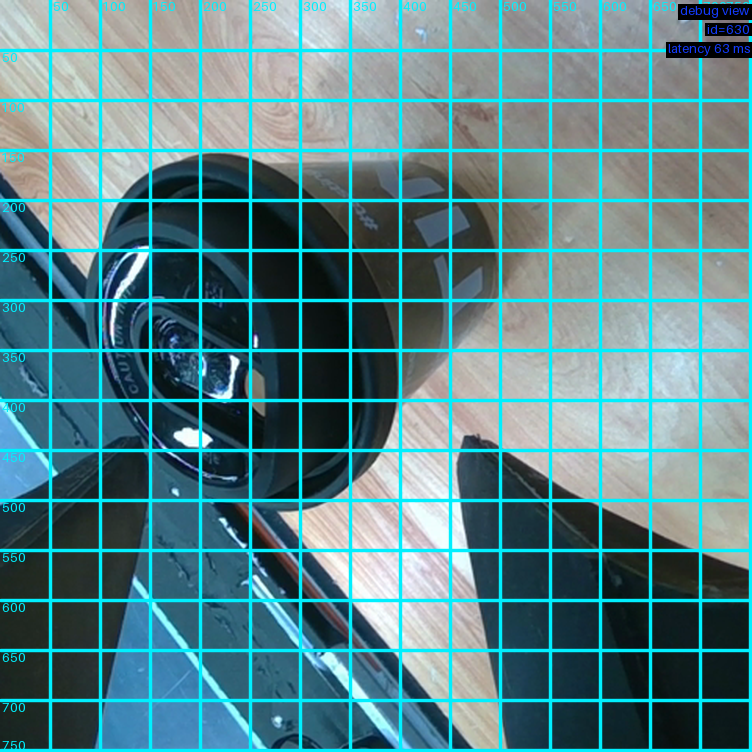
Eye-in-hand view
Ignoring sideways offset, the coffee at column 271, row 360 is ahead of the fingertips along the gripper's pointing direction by 0.005 m.
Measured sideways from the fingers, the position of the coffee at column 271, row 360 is 0.006 m to the left.
